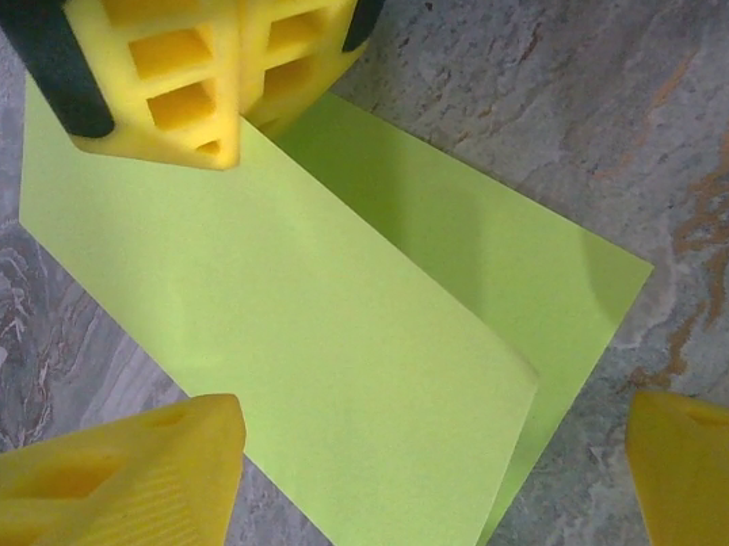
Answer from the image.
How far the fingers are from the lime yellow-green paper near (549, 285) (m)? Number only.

0.035

